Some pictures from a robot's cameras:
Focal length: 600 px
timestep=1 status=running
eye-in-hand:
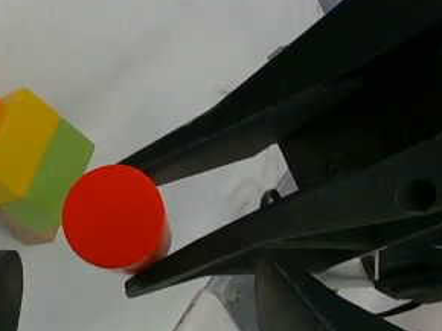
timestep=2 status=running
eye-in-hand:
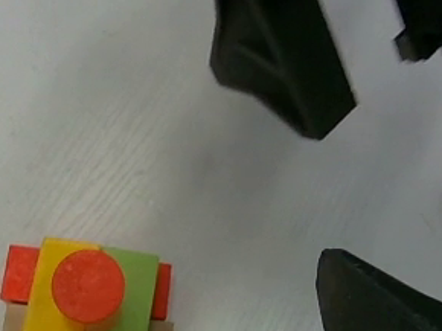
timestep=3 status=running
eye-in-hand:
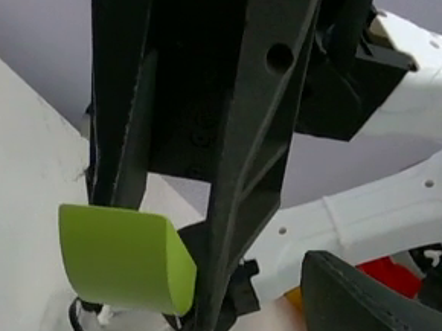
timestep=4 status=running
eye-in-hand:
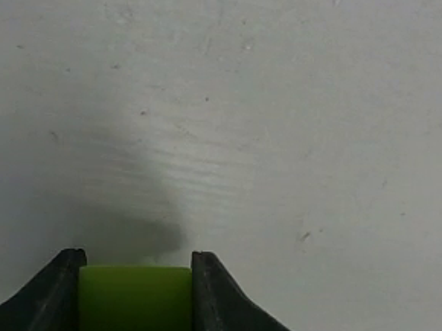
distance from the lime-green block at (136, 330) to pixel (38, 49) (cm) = 6.4
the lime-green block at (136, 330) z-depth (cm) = 12.4
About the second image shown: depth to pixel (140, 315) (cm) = 24.1
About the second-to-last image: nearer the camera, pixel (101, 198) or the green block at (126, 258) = green block at (126, 258)
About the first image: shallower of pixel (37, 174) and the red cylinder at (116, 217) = red cylinder at (116, 217)
